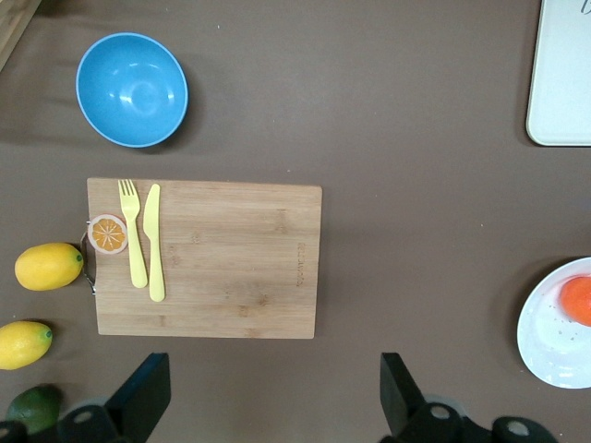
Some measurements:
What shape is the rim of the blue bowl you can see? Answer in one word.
Round

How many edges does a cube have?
A cube has twelve edges.

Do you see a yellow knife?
Yes, there is a yellow knife in view.

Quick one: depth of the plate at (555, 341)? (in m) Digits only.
0.589

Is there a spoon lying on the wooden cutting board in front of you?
No, there is no spoon on the cutting board.

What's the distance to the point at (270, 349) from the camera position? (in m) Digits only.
0.567

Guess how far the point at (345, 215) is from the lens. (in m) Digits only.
0.534

